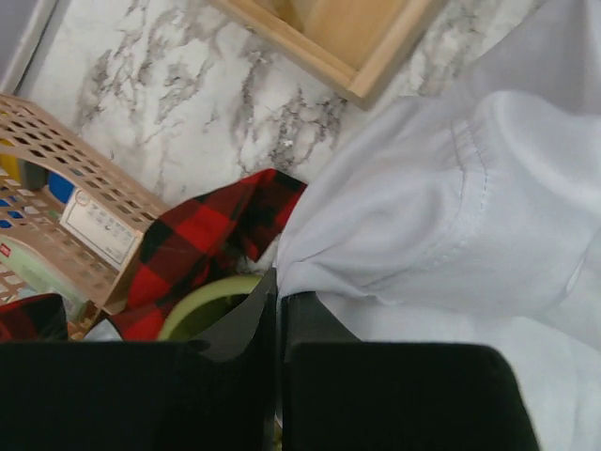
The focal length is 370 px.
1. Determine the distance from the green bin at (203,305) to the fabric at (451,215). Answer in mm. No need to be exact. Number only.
155
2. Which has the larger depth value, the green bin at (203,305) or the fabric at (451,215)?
green bin
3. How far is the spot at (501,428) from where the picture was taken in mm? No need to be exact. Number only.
29
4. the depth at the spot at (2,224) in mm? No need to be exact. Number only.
360
